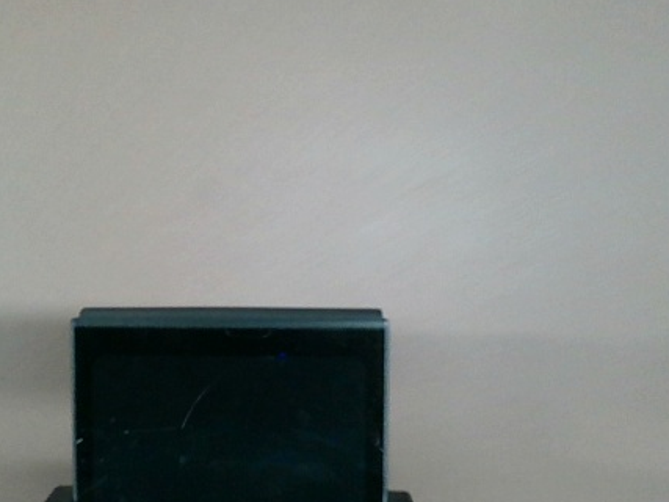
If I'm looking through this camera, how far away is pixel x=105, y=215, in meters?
It's 0.228 meters away.
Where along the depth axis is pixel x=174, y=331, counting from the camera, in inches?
I'd say 5.3 inches.
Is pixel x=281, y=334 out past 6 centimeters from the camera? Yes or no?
Yes
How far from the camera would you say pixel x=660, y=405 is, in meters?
Roughly 0.246 meters from the viewpoint.
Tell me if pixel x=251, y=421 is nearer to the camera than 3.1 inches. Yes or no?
No
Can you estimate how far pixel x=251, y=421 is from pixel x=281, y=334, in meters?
It comes to 0.021 meters.
